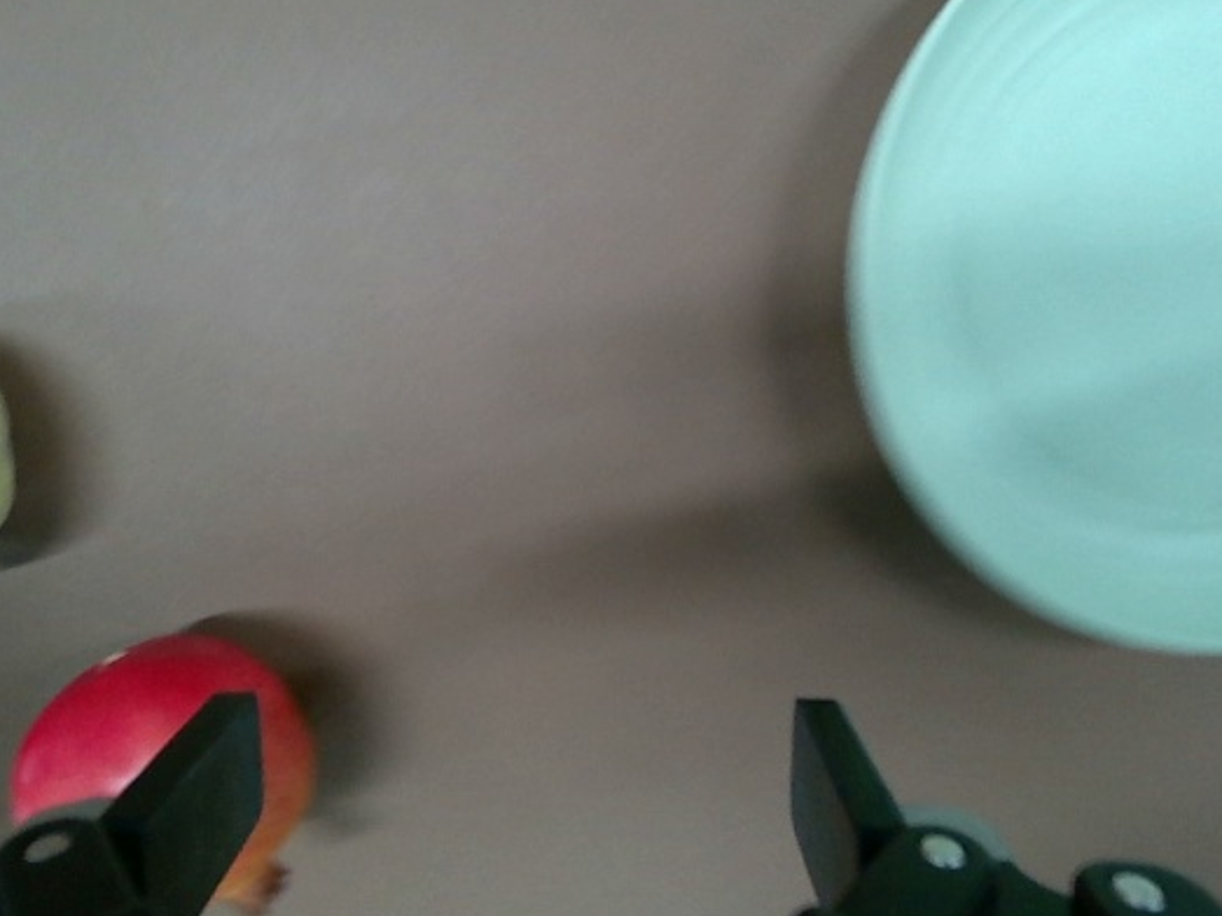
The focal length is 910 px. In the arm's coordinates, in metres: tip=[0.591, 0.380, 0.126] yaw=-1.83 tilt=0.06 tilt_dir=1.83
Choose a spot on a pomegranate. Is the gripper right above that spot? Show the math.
Pomegranate: pixel (113, 718)
Spot straight below the gripper: (576, 519)
Offset right in the image ≈ -0.122 m
Offset up in the image ≈ -0.039 m
Image right, in the arm's axes = (cos(yaw), sin(yaw)) = (cos(-1.83), sin(-1.83)) = (-0.256, -0.967)
Image up, in the arm's axes = (-sin(yaw), cos(yaw)) = (0.967, -0.256)
Move = offset right × image right + offset up × image up = -0.122 × (-0.256, -0.967) + (-0.039) × (0.967, -0.256) = (-0.006, 0.128) m
New position = tip + move = (0.591, 0.380) + (-0.006, 0.128) = (0.585, 0.508) m
Distance to move = √((-0.006)² + 0.128²) = 0.128 m
Lined up (within 0.02 m)? 0.128 ≥ 0.02, so no
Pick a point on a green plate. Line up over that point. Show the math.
Green plate: pixel (1094, 246)
Spot straight below the gripper: (576, 519)
Offset right in the image ≈ 0.156 m
Offset up in the image ≈ 0.084 m
Image right, in the arm's axes = (cos(yaw), sin(yaw)) = (cos(-1.83), sin(-1.83)) = (-0.256, -0.967)
Image up, in the arm's axes = (-sin(yaw), cos(yaw)) = (0.967, -0.256)
Move = offset right × image right + offset up × image up = 0.156 × (-0.256, -0.967) + 0.084 × (0.967, -0.256) = (0.041, -0.172) m
New position = tip + move = (0.591, 0.380) + (0.041, -0.172) = (0.632, 0.208) m
Distance to move = √(0.041² + (-0.172)²) = 0.177 m
Already lined up (within 0.02 m)? 0.177 ≥ 0.02, so no
